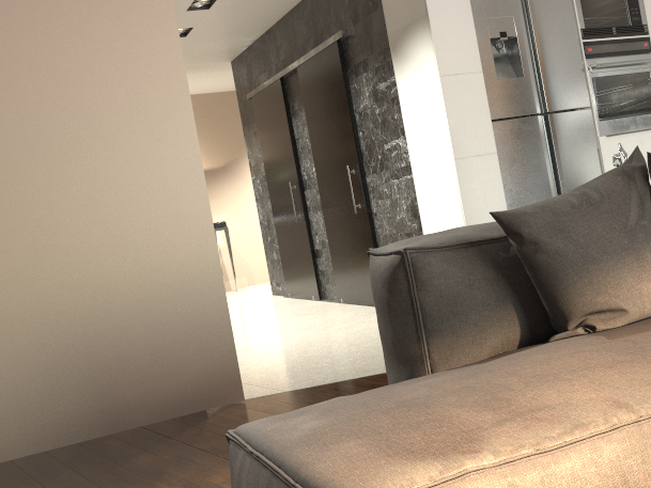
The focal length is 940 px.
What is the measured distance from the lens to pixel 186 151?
14.4 ft

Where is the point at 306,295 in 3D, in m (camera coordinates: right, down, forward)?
(-0.17, 0.47, 8.79)

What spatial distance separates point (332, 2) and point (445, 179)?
77.6 inches

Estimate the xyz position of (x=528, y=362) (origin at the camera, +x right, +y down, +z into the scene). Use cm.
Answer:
(41, 24, 187)

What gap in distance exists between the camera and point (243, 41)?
8.94 metres

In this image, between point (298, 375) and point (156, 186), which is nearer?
point (156, 186)

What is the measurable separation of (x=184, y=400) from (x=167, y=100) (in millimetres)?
1357

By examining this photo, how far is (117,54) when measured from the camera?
4290 millimetres

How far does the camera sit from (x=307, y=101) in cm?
778

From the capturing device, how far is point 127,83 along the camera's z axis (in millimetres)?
4302

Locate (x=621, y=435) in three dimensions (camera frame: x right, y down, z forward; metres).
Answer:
(0.47, 0.31, 1.48)

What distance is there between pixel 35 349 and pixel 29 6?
1472 mm

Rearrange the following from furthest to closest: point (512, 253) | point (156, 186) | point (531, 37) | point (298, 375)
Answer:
point (531, 37), point (298, 375), point (156, 186), point (512, 253)

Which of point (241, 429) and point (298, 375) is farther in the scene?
point (298, 375)

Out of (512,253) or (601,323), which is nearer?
(601,323)

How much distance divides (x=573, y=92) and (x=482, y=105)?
0.77m

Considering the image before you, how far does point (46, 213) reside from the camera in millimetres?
4188

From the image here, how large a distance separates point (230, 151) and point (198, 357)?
7959 mm

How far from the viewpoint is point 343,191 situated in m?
7.35

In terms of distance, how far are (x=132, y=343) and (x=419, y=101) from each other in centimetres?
252

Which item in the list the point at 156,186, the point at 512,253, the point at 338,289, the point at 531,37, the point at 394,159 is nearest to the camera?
the point at 512,253

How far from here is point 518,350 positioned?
211 cm

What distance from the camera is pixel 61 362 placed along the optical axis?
4.20 metres
